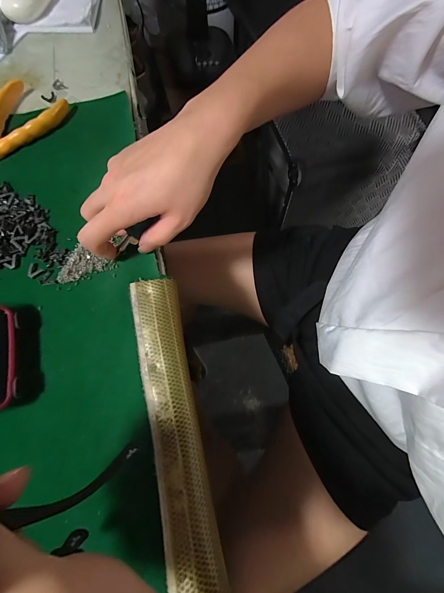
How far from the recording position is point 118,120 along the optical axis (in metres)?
0.297

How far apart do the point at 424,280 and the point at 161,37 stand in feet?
3.436

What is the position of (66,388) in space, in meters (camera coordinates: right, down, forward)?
(-0.128, 0.070, 0.245)

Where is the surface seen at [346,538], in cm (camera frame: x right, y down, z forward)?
(16.1, 29.8, 39.8)

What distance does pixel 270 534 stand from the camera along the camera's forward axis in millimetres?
400

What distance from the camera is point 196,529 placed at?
224 mm

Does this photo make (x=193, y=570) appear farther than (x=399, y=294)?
Yes

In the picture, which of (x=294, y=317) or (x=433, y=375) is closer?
(x=433, y=375)

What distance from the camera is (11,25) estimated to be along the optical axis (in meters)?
0.333

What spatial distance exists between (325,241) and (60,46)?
46.4 centimetres

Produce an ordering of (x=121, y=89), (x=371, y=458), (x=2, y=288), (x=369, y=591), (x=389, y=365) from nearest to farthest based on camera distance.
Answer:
(x=389, y=365)
(x=2, y=288)
(x=121, y=89)
(x=371, y=458)
(x=369, y=591)

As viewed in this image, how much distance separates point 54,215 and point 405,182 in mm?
314

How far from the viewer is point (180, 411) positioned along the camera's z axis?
238 millimetres

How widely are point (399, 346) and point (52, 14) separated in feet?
1.887

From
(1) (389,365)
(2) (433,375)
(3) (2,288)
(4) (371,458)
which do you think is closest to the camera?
(2) (433,375)

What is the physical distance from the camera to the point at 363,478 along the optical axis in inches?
15.43

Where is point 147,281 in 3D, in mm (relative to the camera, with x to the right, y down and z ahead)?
(-69, -19, 259)

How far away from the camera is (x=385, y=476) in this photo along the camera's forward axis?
38.7 centimetres

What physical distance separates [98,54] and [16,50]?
107mm

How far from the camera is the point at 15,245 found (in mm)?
265

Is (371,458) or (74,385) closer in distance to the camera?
(74,385)

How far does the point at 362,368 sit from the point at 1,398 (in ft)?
0.904

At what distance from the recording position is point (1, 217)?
267mm
